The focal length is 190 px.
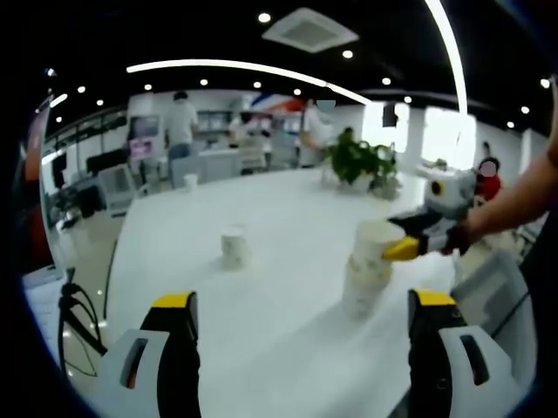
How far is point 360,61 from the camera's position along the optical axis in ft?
9.364

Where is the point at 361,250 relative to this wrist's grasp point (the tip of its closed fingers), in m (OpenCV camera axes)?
(0.085, -0.004, 0.102)

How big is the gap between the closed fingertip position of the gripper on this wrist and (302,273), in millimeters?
269

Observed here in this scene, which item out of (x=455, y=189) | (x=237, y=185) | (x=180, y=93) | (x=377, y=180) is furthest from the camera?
(x=180, y=93)

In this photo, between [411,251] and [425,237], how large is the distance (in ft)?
0.095

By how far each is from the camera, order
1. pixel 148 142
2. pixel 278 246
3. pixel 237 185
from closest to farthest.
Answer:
pixel 278 246, pixel 237 185, pixel 148 142

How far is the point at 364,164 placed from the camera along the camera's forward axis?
82.7 centimetres

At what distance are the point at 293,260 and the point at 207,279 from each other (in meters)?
0.197

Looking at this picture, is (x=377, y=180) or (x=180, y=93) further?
(x=180, y=93)

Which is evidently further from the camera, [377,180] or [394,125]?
[394,125]

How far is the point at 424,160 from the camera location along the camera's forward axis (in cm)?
437.3

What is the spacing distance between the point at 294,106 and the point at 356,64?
9.213ft

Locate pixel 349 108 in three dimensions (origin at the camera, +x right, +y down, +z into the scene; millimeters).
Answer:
(1917, -3911, 5879)

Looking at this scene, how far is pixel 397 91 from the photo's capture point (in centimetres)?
356.0

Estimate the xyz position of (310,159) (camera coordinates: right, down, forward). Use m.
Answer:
(0.128, -0.512, 1.698)

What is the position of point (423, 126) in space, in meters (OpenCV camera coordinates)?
(3.717, -2.582, 4.096)

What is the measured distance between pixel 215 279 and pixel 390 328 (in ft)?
1.141

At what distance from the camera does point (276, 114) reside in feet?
16.700

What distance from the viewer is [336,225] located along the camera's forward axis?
59.5 cm

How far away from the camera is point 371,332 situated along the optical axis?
242mm

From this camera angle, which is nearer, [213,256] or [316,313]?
[316,313]

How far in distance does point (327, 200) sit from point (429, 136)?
5390 millimetres

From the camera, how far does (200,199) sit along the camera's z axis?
0.767m

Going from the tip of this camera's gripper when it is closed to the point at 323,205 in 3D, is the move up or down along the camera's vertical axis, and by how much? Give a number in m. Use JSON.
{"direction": "up", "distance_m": 0.088}

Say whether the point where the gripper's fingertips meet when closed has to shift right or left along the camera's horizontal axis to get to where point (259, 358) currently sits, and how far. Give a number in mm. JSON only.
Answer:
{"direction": "left", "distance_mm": 51}

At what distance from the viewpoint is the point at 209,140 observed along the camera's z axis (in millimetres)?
4261

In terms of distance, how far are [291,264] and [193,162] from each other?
943 millimetres
